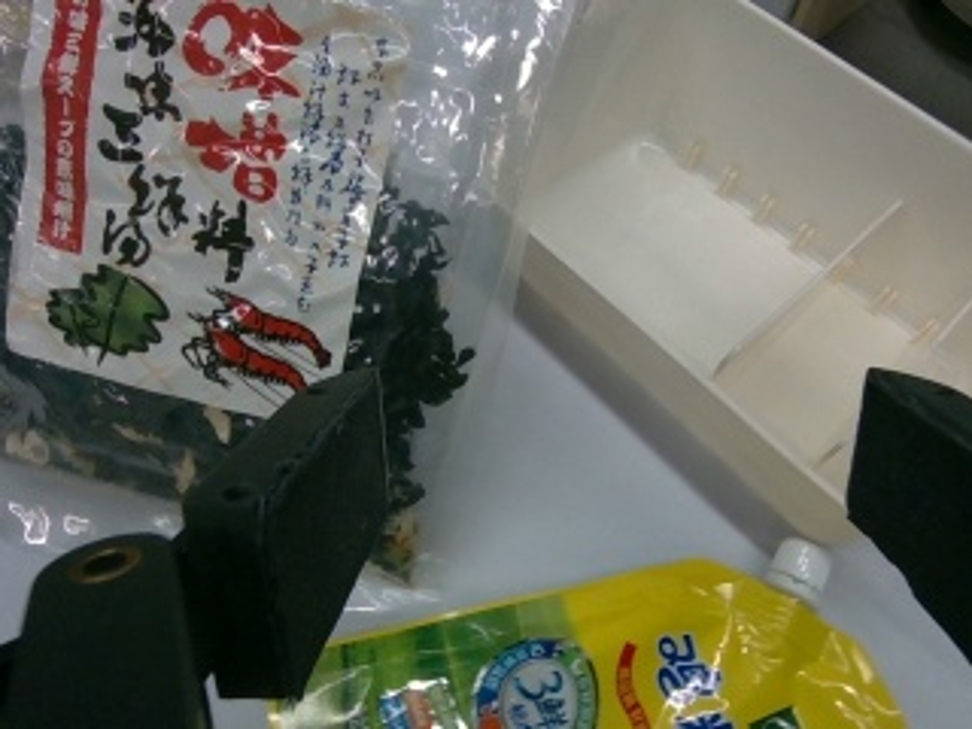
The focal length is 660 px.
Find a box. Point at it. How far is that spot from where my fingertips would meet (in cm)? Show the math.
Where the fingertips would meet: pixel (616, 402), depth ≈ 11.2 cm
Box: pixel (785, 241), depth ≈ 34.0 cm
Ahead = object depth − fingertip depth = 34.0 − 11.2 = 22.8 cm
Right of the fingertips ≈ 10.5 cm
Down from the fingertips ≈ -6.9 cm
Straight-line distance = √(ahead² + right² + down²) = √(22.8² + 10.5² + (-6.9)²) = 26.0 cm
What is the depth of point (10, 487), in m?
0.24
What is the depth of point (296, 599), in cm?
6.8
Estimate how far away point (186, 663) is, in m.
0.05
